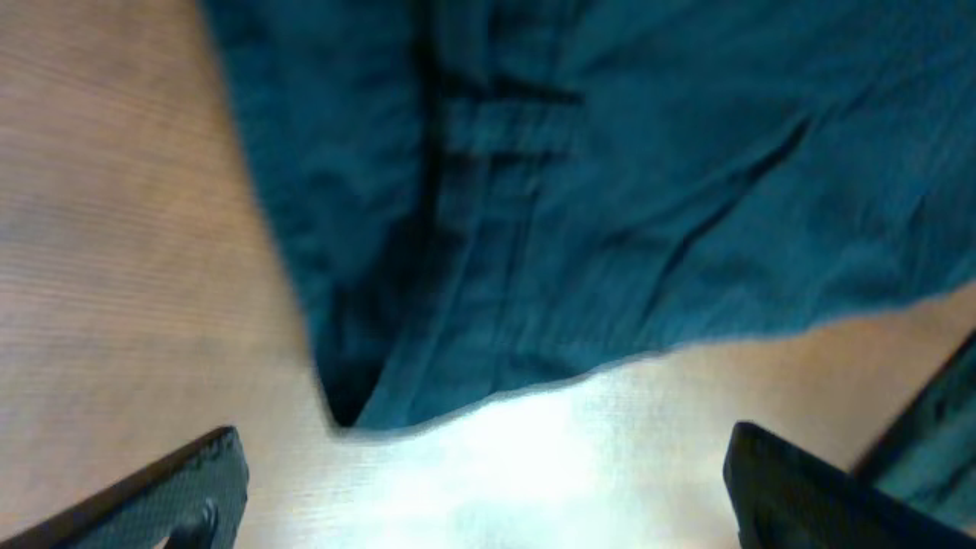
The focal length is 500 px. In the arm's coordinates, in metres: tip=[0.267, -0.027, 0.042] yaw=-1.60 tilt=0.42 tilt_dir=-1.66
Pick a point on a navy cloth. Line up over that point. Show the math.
Navy cloth: at (581, 182)
Spot straight below the gripper: (408, 313)
Offset right in the image ~ 0.056 m
Offset up in the image ~ 0.031 m
Image right, in the arm's axes = (cos(yaw), sin(yaw)) = (cos(-1.60), sin(-1.60)) = (-0.029, -1.000)
Image up, in the arm's axes = (-sin(yaw), cos(yaw)) = (1.000, -0.029)
Move = offset right * image right + offset up * image up = 0.056 * (-0.029, -1.000) + 0.031 * (1.000, -0.029) = (0.029, -0.057) m
Target = tip + move = (0.267, -0.027) + (0.029, -0.057) = (0.296, -0.084) m
Distance to move = sqrt(0.029**2 + (-0.057)**2) = 0.064 m
Lined up already (within 0.02 m)? 0.064 >= 0.02, so no
